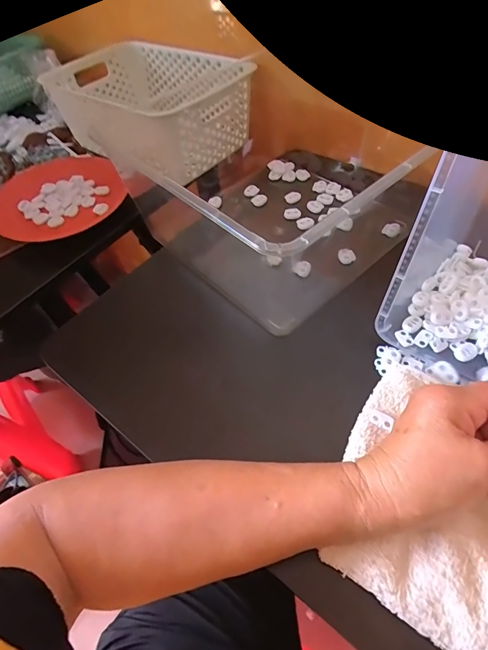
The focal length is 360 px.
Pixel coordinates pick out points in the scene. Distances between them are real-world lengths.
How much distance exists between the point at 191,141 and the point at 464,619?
572 millimetres

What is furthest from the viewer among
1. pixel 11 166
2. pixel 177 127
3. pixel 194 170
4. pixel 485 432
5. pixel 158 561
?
pixel 11 166

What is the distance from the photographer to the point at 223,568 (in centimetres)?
22.9

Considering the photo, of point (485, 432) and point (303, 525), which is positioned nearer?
point (303, 525)

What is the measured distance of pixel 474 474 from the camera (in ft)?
0.679

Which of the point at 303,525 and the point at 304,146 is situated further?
the point at 304,146

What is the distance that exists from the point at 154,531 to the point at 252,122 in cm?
58.9

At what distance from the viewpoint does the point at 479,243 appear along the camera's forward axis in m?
0.389

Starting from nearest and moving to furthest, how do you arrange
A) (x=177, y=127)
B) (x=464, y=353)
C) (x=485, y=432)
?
(x=485, y=432) < (x=464, y=353) < (x=177, y=127)

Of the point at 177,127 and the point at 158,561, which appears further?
the point at 177,127

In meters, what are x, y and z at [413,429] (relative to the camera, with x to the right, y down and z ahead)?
(0.108, 0.067, 0.233)

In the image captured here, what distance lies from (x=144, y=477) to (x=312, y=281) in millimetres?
271

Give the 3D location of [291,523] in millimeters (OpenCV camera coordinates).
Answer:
(29, 122, 224)

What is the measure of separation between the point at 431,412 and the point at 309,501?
94mm

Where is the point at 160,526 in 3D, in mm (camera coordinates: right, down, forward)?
(-53, 127, 229)

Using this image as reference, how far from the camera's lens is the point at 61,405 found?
1.197m

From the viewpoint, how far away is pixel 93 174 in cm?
60.0

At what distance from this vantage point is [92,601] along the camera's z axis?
0.229m

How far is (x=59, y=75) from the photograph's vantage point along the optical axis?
2.069 ft

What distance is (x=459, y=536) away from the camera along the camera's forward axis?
0.242 m

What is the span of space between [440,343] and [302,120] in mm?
419

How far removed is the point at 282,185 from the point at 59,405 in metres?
1.039

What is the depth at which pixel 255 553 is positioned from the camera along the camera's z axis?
0.225 metres
